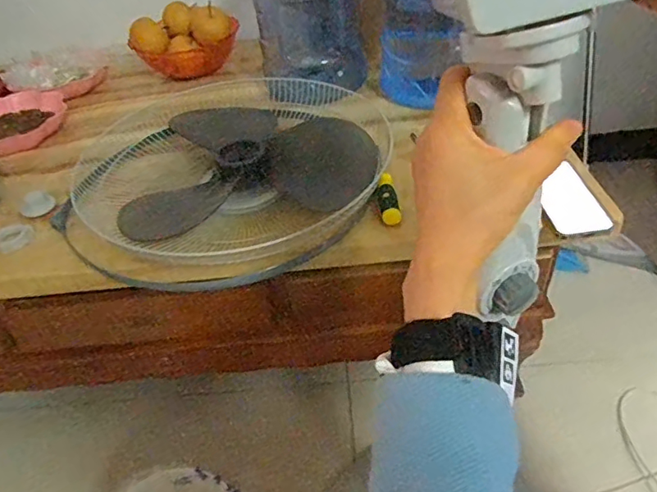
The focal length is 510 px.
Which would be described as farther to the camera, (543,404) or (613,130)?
(613,130)

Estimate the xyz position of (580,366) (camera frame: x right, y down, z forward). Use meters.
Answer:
(0.502, 0.240, 1.022)

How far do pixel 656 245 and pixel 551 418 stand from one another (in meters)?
0.583

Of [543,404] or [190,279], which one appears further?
[543,404]

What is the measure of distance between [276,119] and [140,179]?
0.827ft

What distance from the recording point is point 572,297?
3.709 feet

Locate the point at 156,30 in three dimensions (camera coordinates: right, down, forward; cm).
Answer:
(-34.5, -43.1, 103.6)

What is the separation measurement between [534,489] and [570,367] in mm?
288

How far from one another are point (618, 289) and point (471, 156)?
1043 millimetres

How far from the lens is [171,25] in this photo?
1083 millimetres

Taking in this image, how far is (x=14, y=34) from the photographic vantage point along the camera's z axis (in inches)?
60.33

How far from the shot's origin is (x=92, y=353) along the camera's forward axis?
2.788ft

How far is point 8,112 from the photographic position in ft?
3.303

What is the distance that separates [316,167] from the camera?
737 millimetres

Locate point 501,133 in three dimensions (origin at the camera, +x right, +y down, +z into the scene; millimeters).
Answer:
(96, -62, 286)

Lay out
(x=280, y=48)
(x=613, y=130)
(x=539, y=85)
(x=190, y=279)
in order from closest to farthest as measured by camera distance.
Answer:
(x=539, y=85)
(x=190, y=279)
(x=280, y=48)
(x=613, y=130)

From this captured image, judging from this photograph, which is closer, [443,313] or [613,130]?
[443,313]

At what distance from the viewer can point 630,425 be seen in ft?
3.066

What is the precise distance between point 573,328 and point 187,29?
3.338 ft

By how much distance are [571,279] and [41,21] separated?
1650 mm

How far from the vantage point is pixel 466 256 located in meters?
0.282

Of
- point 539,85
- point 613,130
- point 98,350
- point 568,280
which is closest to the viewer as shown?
point 539,85

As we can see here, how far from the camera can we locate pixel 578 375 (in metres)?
1.005
